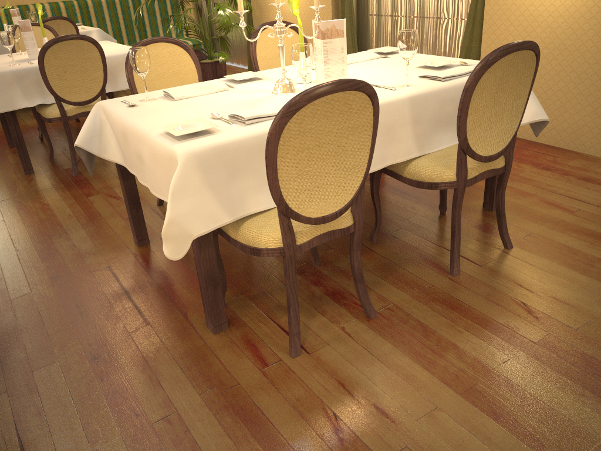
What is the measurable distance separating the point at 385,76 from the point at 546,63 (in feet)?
5.45

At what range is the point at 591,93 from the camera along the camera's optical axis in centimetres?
331

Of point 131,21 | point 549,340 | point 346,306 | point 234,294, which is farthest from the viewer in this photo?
point 131,21

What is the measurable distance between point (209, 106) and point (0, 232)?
1.67 meters

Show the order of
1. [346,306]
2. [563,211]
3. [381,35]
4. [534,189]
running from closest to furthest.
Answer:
[346,306] → [563,211] → [534,189] → [381,35]

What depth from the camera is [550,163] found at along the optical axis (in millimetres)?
3353

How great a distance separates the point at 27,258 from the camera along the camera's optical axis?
269cm

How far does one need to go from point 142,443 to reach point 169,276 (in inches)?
38.0

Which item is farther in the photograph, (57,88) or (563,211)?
(57,88)

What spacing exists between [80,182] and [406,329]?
266cm

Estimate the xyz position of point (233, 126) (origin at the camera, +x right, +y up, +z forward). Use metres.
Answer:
(-0.24, 0.36, 1.87)

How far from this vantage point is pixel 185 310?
2.18 m

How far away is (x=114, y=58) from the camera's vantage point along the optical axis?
3.91 metres

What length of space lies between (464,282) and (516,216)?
2.36 ft

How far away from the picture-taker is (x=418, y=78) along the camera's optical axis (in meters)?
2.38

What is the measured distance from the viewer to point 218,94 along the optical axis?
2367 mm

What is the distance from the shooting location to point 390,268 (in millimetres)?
2359

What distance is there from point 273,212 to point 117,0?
704 cm

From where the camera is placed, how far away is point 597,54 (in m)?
3.21

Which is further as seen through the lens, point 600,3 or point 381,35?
point 381,35

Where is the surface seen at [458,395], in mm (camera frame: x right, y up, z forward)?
(503, -541, 1657)

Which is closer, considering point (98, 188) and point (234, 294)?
point (234, 294)

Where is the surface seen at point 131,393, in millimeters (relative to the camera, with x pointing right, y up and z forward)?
(-573, -569, 1768)
